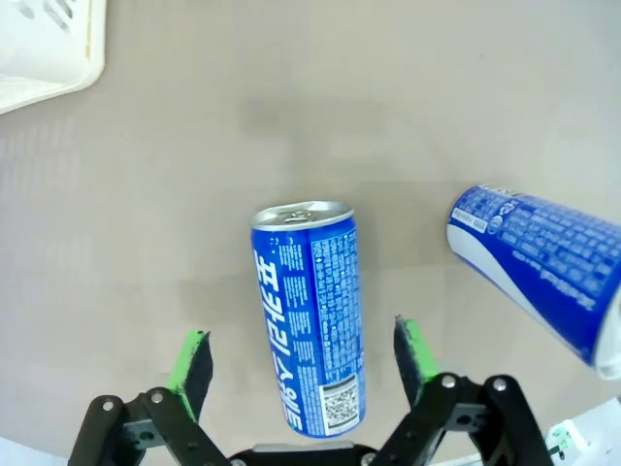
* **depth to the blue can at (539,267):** 0.117 m
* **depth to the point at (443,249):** 0.210 m
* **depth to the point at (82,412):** 0.235 m
